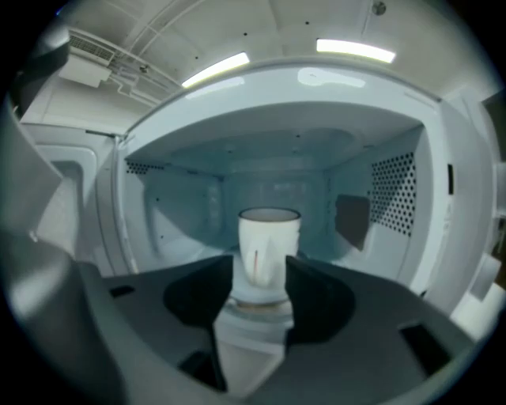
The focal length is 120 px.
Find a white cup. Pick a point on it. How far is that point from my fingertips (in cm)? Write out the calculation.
Where the fingertips would meet: at (248, 255), depth ~ 10.7 cm
White cup: at (267, 231), depth ~ 12.0 cm
Forward = object depth - fingertip depth = 12.0 - 10.7 = 1.3 cm
Right of the fingertips ~ 1.9 cm
Down from the fingertips ~ -2.0 cm
Distance = sqrt(forward**2 + right**2 + down**2) = sqrt(1.3**2 + 1.9**2 + (-2.0)**2) = 3.0 cm
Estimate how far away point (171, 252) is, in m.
0.17
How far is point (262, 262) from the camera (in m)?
0.13
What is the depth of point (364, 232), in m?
0.12
